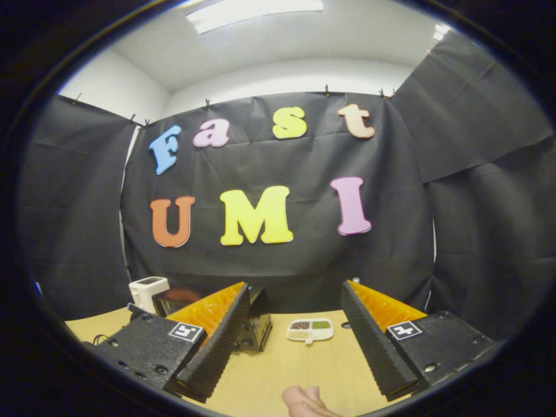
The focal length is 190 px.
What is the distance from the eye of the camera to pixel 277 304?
779mm

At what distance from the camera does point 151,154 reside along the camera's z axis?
95.4cm

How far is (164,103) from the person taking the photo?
136.7 cm

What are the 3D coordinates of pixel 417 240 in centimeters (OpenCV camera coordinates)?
(70.4, 18.0, 74.1)

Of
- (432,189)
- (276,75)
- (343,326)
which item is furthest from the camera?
(276,75)

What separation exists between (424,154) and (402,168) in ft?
0.561

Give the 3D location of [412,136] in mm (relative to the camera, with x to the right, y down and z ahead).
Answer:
(774, -488, 808)

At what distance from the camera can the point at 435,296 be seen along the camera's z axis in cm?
61.1

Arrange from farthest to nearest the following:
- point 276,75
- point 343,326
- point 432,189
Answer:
point 276,75
point 432,189
point 343,326

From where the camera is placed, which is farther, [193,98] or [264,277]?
[193,98]

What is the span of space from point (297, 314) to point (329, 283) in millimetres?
218

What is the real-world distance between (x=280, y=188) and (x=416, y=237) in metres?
0.755

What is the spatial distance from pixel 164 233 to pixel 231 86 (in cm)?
136.5

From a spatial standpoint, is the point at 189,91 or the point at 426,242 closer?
the point at 426,242

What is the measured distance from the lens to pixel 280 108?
98.2 centimetres

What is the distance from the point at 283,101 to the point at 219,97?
60.5 centimetres

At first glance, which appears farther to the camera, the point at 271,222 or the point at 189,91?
the point at 189,91

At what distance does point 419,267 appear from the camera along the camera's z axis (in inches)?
28.06

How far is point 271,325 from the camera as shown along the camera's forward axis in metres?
0.577

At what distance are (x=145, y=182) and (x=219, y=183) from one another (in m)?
0.520

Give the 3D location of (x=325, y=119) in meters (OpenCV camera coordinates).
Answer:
(0.262, -0.588, 0.937)

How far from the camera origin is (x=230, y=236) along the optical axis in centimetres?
86.9

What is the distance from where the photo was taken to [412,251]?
73.9 cm
